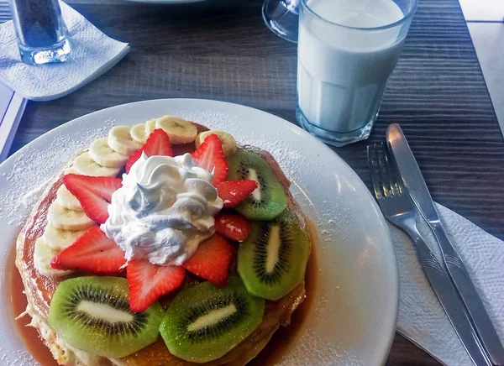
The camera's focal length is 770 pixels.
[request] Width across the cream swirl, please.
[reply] ~6 centimetres.
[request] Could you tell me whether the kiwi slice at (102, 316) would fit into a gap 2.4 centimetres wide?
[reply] No.
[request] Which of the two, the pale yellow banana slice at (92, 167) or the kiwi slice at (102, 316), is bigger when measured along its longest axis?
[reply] The kiwi slice.
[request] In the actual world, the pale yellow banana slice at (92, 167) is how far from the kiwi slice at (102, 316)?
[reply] ~11 centimetres.
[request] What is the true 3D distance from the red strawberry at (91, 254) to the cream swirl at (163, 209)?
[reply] ~5 centimetres.
